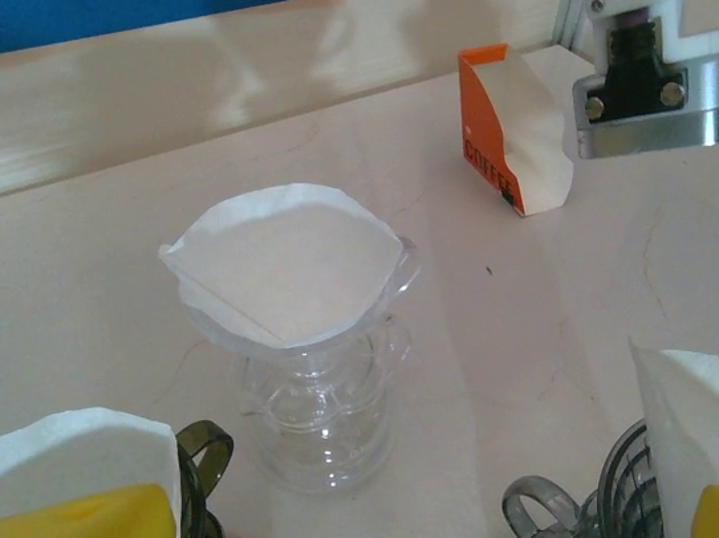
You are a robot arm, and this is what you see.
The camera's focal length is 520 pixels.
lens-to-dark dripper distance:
20 centimetres.
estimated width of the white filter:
10 centimetres.
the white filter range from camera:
26 centimetres.
